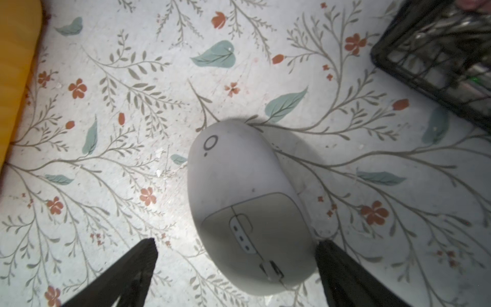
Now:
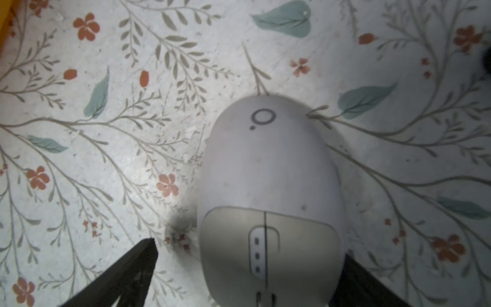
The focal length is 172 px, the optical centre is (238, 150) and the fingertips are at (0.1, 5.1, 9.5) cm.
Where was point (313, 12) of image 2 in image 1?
[235, 47]
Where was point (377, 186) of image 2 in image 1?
[306, 171]
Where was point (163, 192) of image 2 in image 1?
[145, 202]
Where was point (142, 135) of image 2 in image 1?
[124, 161]
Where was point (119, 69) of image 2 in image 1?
[103, 115]
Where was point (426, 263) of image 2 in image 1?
[358, 228]
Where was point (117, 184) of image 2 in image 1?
[111, 201]
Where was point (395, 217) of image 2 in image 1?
[326, 194]
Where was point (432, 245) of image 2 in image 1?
[360, 212]
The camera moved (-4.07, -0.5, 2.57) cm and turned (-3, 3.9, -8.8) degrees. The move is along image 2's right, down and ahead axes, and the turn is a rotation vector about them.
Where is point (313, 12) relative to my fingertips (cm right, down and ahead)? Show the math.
In image 1: (235, 47)
Lens distortion: small
With the camera's turn undone = (235, 47) rotated by (3, -3.9, 8.8) degrees = (240, 34)
Shift in x = 240 − 313 = -73 px
Pixels from centre = 240 − 238 = 2 px
Depth = (focal length × move right − pixels from centre × move ahead) / shift = (172 × (-4.07) − 2 × 2.57) / (-73) = (-700.04 − 5.14) / (-73) = -705.18 / (-73) = 9.7 cm
Right of the camera ≈ 4.3 cm
Down from the camera ≈ -7.3 cm
Offset = (right, down, depth) − fingertips = (4.3, -7.3, 9.7) − (0.1, 5.1, 9.5) = (4.2, -12.4, 0.2) cm
Is that point where the fingertips would close? no
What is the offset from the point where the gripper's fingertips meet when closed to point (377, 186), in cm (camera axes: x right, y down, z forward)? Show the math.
In image 1: (306, 171)
Lens distortion: small
With the camera's turn undone = (306, 171) rotated by (3, -3.9, 8.8) degrees = (289, 171)
Shift in x = 289 − 377 = -88 px
Pixels from centre = 289 − 238 = 51 px
Depth = (focal length × move right − pixels from centre × move ahead) / shift = (172 × (-4.07) − 51 × 2.57) / (-88) = (-700.04 − 131.07) / (-88) = -831.11 / (-88) = 9.4 cm
Right of the camera ≈ 7.6 cm
Down from the camera ≈ 1.8 cm
Offset = (right, down, depth) − fingertips = (7.6, 1.8, 9.4) − (0.1, 5.1, 9.5) = (7.5, -3.3, -0.1) cm
Is that point where the fingertips would close? no
